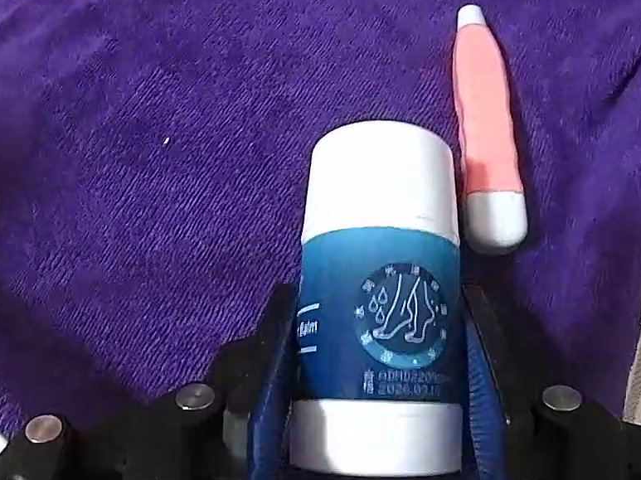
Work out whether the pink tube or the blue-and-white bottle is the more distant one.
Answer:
The pink tube is the farther one.
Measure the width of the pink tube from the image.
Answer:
The pink tube: about 0.6 inches.
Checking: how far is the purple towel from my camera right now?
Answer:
The camera is 6.2 inches from the purple towel.
